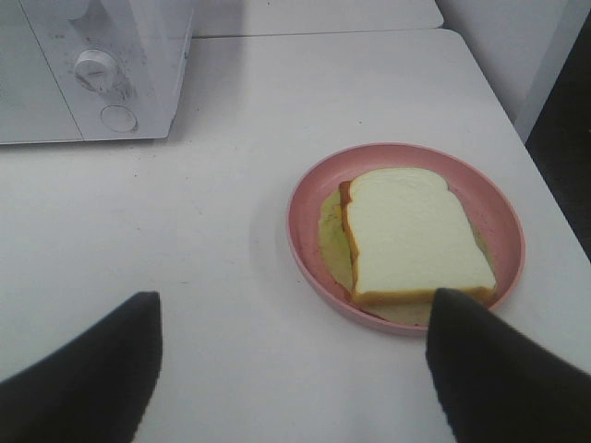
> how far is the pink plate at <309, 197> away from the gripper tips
About 33.1 cm.
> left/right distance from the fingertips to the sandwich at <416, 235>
10.4 cm right.
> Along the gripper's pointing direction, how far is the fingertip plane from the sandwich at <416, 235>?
About 24.0 cm.
